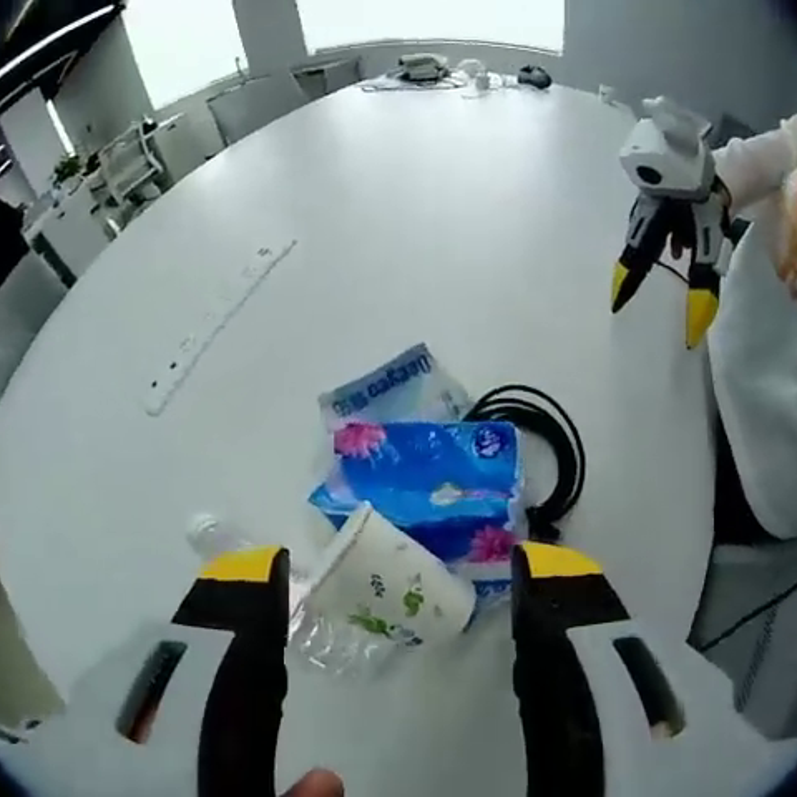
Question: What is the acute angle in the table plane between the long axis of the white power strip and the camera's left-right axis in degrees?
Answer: 62

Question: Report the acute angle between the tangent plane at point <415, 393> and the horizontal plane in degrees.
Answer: 18

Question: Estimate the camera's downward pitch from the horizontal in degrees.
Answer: 61

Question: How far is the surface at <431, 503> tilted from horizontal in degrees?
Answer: 26

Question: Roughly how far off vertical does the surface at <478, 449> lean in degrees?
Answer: 70

